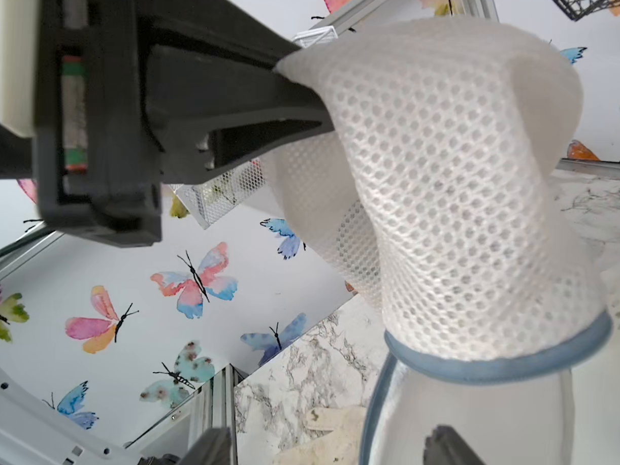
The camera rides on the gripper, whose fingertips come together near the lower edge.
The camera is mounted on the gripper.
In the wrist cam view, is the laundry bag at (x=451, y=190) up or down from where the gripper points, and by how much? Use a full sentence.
In the eye-in-hand camera, the up/down gap between the gripper's aim and the laundry bag at (x=451, y=190) is 2.5 inches up.
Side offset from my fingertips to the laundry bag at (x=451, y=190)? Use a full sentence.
Centering the tool tip on the laundry bag at (x=451, y=190) calls for a sideways translation of 1.3 inches to the right.
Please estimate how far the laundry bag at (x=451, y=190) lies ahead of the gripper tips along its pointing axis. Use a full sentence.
To be level with the laundry bag at (x=451, y=190), the gripper must still advance 0.8 inches.
